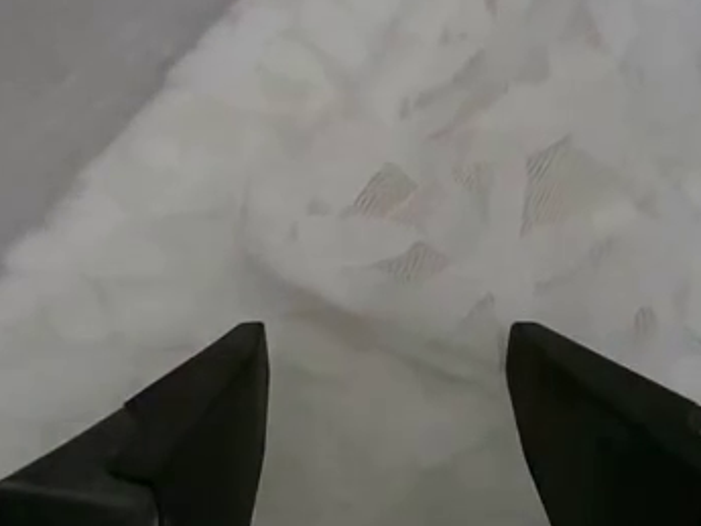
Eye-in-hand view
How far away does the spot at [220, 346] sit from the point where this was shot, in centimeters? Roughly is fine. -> 10
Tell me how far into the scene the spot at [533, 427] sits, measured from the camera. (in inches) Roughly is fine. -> 4
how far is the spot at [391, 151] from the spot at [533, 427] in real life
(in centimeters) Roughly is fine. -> 7
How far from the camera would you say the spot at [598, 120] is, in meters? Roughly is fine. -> 0.15
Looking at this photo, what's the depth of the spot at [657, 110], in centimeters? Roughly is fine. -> 15
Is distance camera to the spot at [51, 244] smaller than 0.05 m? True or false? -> false
